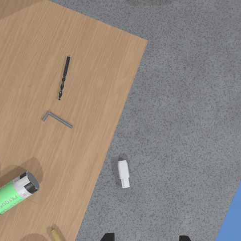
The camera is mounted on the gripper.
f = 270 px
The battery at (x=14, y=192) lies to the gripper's left.
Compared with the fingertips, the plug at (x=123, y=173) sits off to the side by 0.047 m left.
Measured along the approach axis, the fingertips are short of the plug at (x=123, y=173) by 0.240 m.
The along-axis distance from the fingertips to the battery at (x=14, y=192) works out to 0.190 m.
